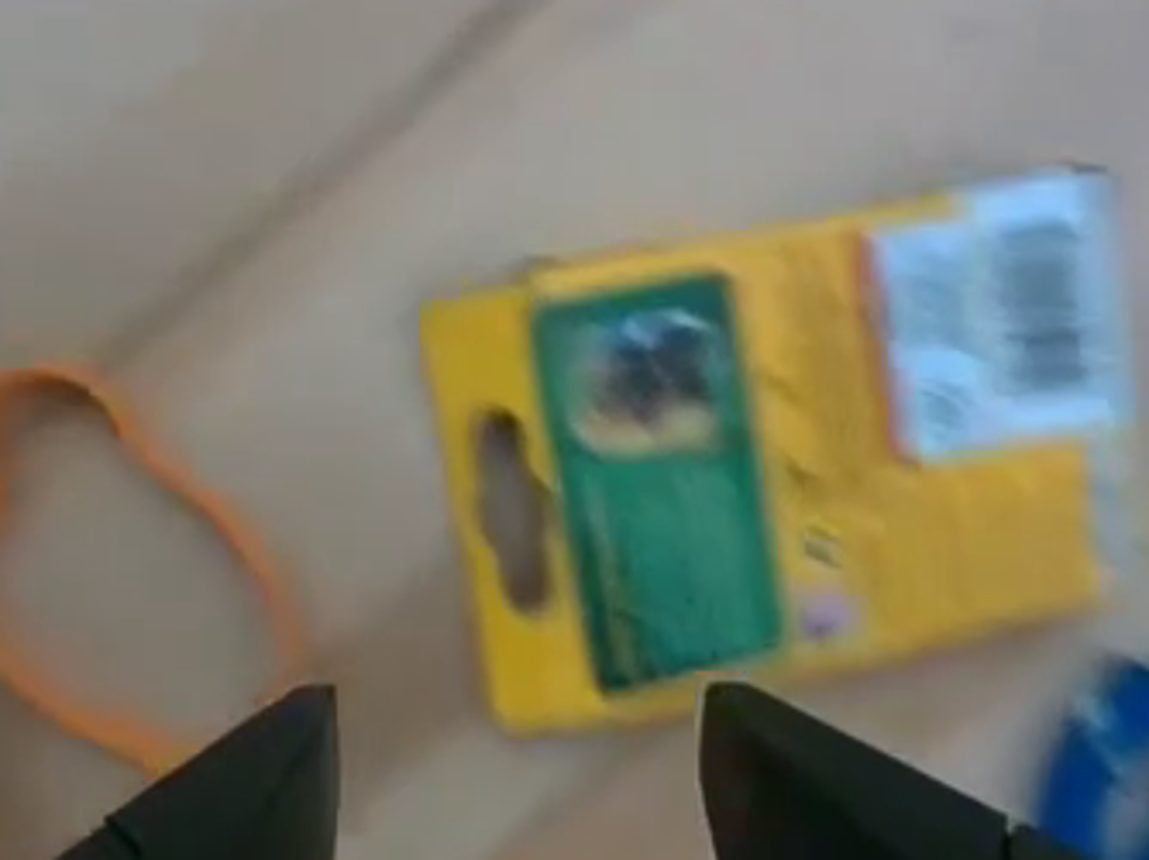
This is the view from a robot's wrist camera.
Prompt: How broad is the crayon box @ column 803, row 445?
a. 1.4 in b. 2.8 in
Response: b

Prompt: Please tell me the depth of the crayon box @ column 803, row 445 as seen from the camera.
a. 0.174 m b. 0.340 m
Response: a

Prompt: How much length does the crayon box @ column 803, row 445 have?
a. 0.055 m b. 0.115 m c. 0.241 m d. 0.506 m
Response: b

